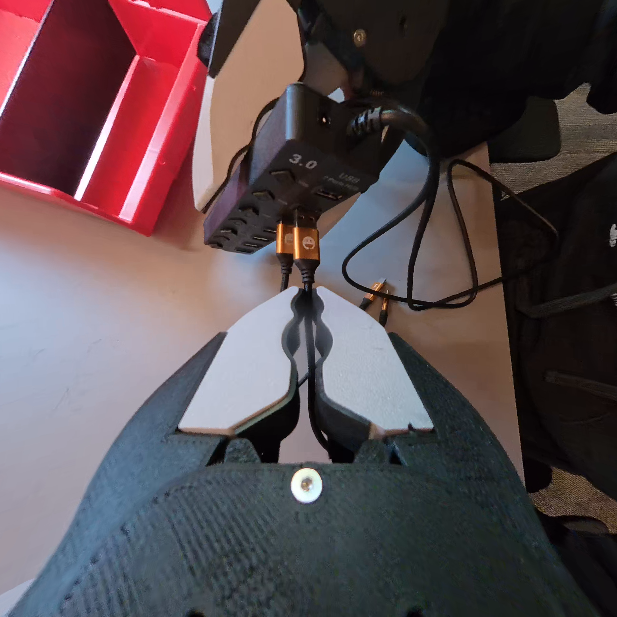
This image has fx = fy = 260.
**Compute the depth of point <375, 443> in camera coordinates.
Options: 0.060 m | 0.042 m**
0.060 m

**Find the distance between point <336, 120> and the camera.
Options: 0.059 m | 0.035 m | 0.097 m**
0.097 m

**is point <291, 94> behind point <75, 365> depth-wise
Options: No | Yes**
No

**Range to point <433, 317>?
Options: 0.269 m | 0.090 m | 0.186 m | 0.129 m**
0.269 m

**I'd like the distance from the camera to point <146, 274>.
Options: 0.268 m | 0.486 m**
0.268 m

**What distance is point <180, 23> from the camera at?
Options: 0.062 m | 0.238 m | 0.466 m | 0.122 m**
0.238 m

